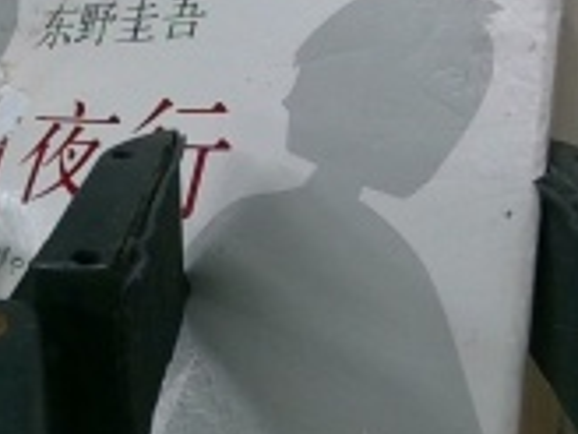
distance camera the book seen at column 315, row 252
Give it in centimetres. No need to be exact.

roughly 10 cm

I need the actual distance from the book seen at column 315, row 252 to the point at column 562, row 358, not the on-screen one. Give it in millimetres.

roughly 32 mm

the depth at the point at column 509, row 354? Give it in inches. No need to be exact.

roughly 3 in

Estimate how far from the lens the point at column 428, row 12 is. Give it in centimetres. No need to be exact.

roughly 10 cm

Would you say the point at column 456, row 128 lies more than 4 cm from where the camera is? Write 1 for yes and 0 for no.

1

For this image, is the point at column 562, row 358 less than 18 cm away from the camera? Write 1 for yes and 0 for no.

1

